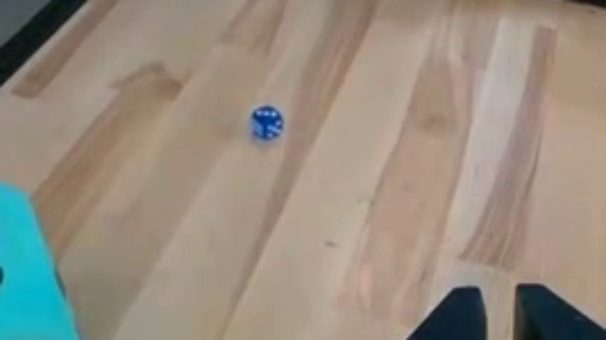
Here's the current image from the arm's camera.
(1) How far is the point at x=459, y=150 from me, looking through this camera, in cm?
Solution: 43.6cm
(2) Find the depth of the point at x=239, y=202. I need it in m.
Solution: 0.408m
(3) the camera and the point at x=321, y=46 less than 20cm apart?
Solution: no
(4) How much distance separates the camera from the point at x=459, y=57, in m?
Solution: 0.501m
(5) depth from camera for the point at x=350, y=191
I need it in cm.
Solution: 41.3cm
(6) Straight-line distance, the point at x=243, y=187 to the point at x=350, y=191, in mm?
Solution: 58mm
